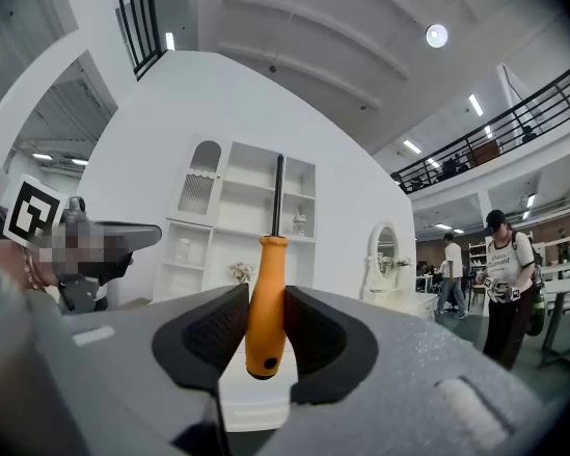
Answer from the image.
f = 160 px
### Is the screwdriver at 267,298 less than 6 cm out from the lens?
no

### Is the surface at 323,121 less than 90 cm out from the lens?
no

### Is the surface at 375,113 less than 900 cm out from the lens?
yes

